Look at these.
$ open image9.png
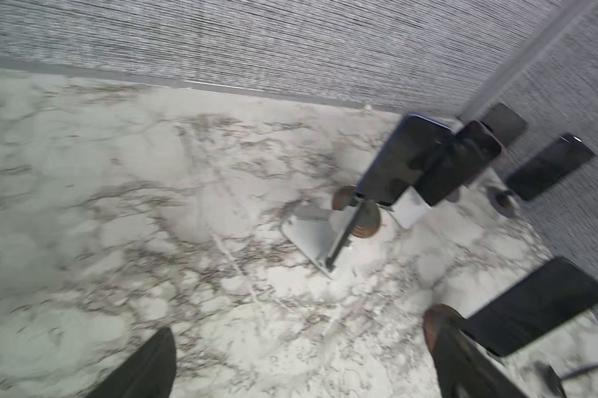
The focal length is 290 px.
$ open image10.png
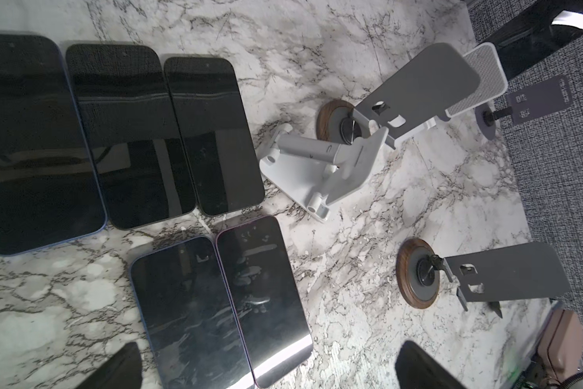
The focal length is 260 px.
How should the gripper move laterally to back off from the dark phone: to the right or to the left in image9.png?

Left

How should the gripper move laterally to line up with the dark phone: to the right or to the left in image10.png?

Left

